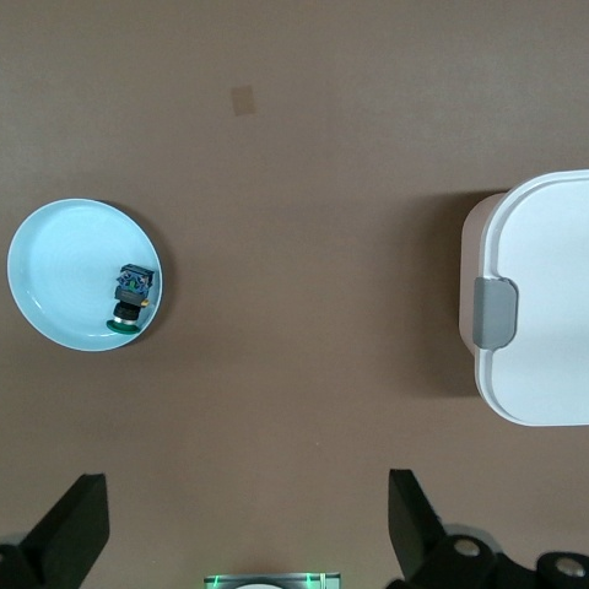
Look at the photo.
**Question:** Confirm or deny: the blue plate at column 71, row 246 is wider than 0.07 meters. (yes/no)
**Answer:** Yes.

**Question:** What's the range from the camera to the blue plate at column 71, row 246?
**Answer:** Looks like 571 millimeters.

